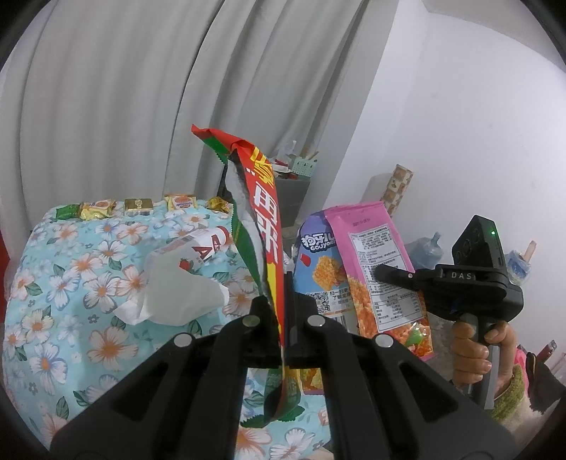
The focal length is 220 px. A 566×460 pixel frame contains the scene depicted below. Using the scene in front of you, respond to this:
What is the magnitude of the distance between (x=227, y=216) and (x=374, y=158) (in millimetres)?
1586

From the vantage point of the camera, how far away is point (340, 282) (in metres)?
0.212

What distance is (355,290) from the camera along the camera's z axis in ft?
0.654

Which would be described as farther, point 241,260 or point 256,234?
point 241,260

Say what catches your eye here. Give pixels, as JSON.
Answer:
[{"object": "crumpled white tissue", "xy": [173, 297]}, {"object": "blue flower cloth", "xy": [71, 269]}]

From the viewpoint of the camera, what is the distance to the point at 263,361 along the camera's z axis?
68mm

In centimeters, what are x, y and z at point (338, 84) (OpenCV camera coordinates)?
(44.1, -112.8, 140.8)

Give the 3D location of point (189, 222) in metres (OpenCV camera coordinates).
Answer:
(-0.208, -0.010, 0.451)

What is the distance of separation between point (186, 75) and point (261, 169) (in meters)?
1.109

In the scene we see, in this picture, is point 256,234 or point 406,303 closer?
point 256,234

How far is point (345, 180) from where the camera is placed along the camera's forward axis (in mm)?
1661

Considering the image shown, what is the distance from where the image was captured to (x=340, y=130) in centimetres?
147.2

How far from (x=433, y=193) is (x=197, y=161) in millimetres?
1744

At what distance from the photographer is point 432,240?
143.5 centimetres

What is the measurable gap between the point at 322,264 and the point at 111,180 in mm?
1154

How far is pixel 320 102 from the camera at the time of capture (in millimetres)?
1536

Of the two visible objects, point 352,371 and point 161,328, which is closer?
point 352,371

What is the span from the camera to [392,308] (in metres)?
0.178
